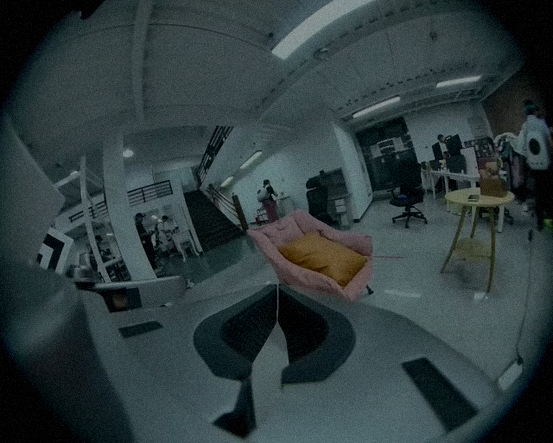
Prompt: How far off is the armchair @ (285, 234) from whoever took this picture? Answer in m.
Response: 1.05m

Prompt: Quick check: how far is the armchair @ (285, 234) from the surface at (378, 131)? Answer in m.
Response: 5.24m

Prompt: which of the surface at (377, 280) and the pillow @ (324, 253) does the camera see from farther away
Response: the surface at (377, 280)

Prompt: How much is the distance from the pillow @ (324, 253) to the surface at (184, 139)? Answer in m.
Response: 7.65m

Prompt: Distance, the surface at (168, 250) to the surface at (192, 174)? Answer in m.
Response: 4.80m

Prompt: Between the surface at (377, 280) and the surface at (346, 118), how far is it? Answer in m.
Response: 4.33m

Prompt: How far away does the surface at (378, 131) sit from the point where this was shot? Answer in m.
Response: 3.33m

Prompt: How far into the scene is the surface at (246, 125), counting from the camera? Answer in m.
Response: 2.20m

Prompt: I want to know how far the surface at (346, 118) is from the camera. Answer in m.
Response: 3.07m

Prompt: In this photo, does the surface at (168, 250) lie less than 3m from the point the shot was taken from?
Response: no

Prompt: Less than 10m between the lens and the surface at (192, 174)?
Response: yes

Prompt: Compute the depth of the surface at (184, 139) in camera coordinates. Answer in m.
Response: 5.00m

